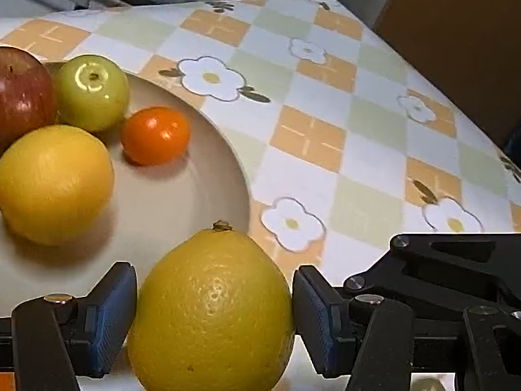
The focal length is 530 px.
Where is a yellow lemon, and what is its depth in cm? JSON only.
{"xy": [212, 328], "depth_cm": 14.0}
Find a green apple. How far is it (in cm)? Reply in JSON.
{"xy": [91, 88], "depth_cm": 30.4}
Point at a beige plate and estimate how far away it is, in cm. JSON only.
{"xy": [158, 205], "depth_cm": 30.4}
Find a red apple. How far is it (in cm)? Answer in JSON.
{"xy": [2, 97], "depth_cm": 25.6}
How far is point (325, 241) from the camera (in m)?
0.326
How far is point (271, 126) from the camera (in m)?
0.391
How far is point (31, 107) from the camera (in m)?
0.265
